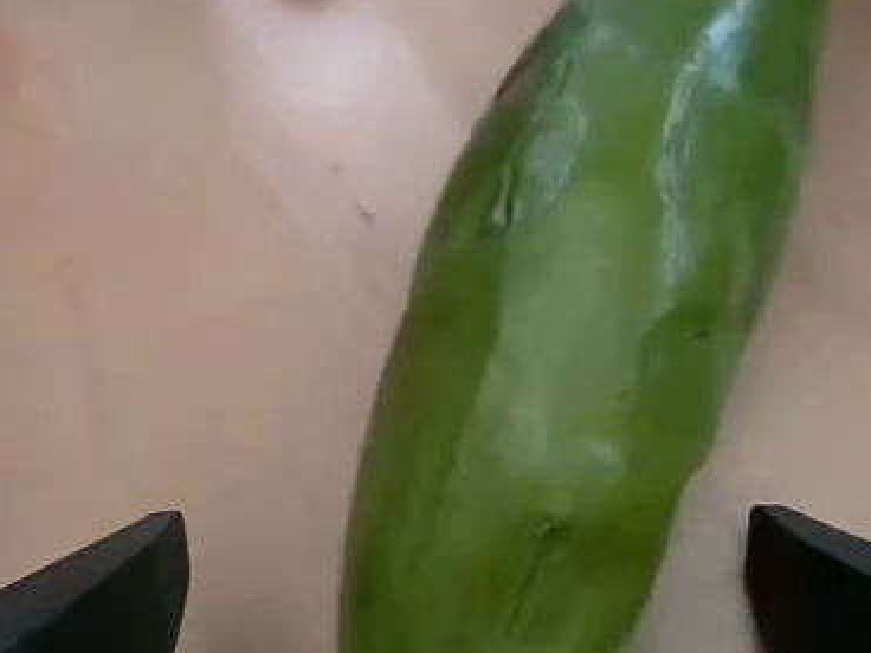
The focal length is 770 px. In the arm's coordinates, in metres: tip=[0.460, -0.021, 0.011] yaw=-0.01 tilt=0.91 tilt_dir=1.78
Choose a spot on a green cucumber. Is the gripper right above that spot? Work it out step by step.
Green cucumber: at (585, 391)
Spot straight below the gripper: (471, 548)
Error right in the picture ≈ 0.019 m
Error up in the picture ≈ 0.011 m
Picture right, in the arm's axes = (cos(yaw), sin(yaw)) = (cos(-0.01), sin(-0.01)) = (1.000, -0.010)
Picture up, in the arm's axes = (-sin(yaw), cos(yaw)) = (0.010, 1.000)
Move = error right · picture right + error up · picture up = 0.019 · (1.000, -0.010) + 0.011 · (0.010, 1.000) = (0.019, 0.011) m
Goal = tip + move = (0.460, -0.021) + (0.019, 0.011) = (0.479, -0.010) m
Distance to move = √(0.019² + 0.011²) = 0.022 m
Lined up (within 0.02 m)? 0.022 ≥ 0.02, so no
